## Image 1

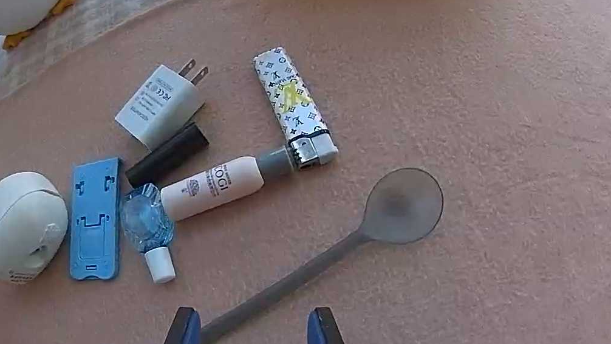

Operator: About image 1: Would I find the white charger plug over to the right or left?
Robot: Left
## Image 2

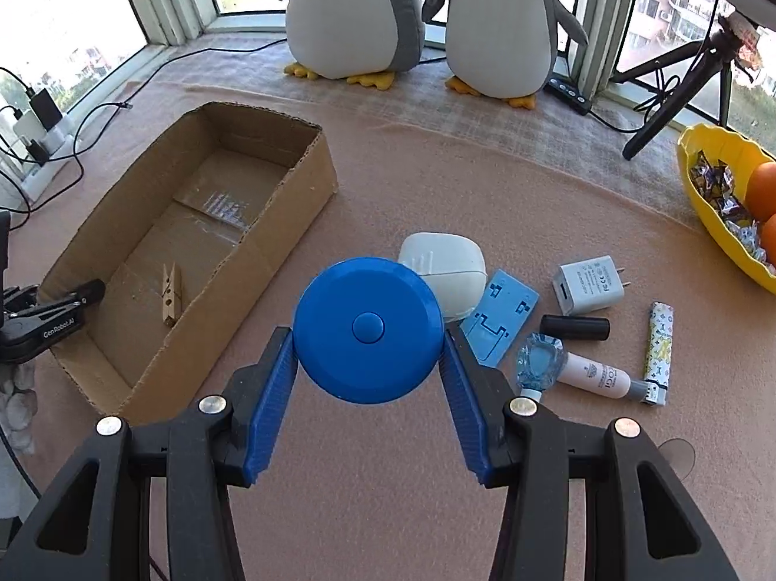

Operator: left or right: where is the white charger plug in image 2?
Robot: Right
